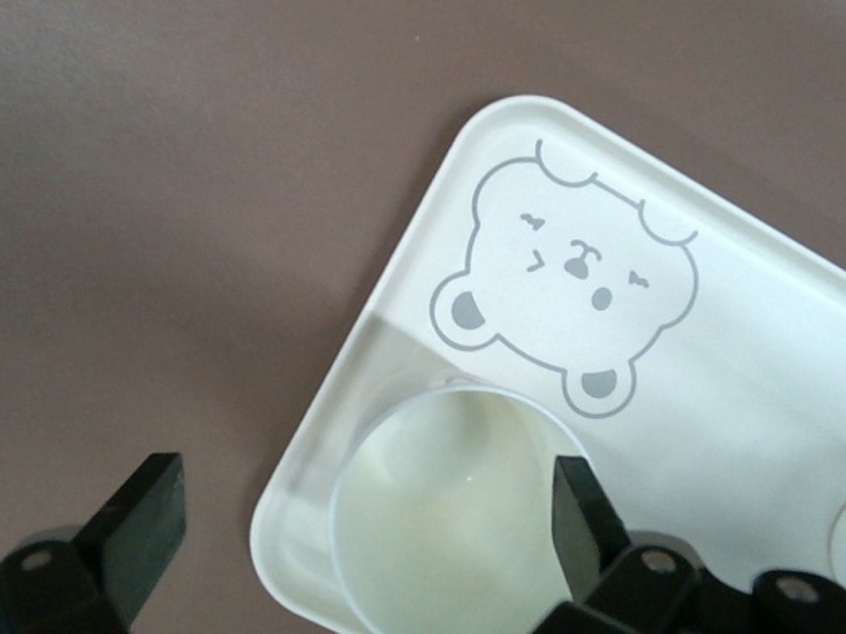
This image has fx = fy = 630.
How far is the cup at (445,511) displaced sideways from the gripper fingers?
A) 2.5 cm to the right B) 2.5 cm to the left
Answer:
A
How much more must the gripper move forward for its fingers to be level with the cup at (445,511)?
A) 7.0 cm B) 4.0 cm
Answer:
A
Homework: in the wrist camera image, how far above or below the gripper axis is the cup at (445,511)?
A) 4.3 cm up B) 4.3 cm down
Answer:
B
